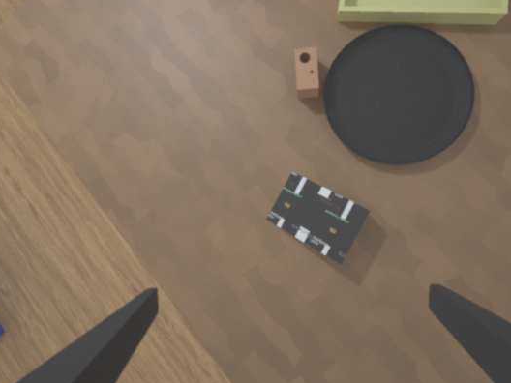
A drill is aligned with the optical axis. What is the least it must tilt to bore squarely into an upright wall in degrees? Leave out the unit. 80
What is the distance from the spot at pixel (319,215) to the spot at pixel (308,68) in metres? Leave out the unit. 0.227
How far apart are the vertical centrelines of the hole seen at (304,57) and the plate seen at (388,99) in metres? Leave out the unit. 0.150
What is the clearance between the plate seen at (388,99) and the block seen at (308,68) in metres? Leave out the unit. 0.007
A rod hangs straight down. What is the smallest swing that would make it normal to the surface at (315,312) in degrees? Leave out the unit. 0
